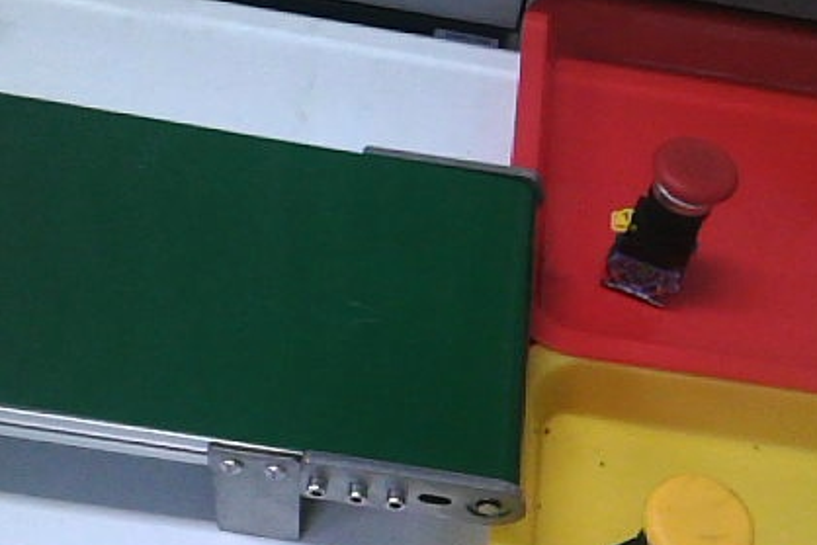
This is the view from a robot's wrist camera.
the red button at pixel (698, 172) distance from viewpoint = 413 millimeters
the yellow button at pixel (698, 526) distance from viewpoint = 328 millimeters
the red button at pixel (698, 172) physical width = 36 millimeters
